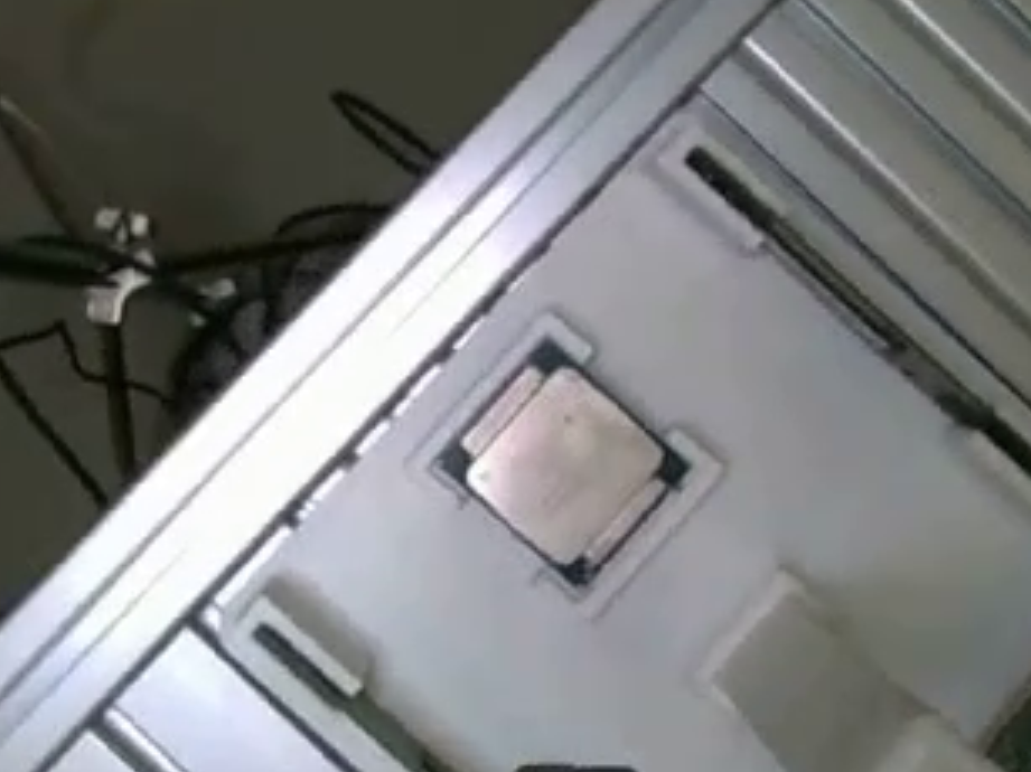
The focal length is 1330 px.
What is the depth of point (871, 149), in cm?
37.3
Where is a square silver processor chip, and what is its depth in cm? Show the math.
Pixel: (569, 468)
Opposite edges: (488, 396), (635, 529)
Span in pixels = sqrt((635 - 488)**2 + (529 - 396)**2) = 198 px
Actual span ~ 5.2 cm
Distance from the camera = focal length * actual span / span in pixels = 1330 * 5.2 / 198 = 34.9 cm
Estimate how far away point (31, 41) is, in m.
1.244
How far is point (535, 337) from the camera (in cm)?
35.3
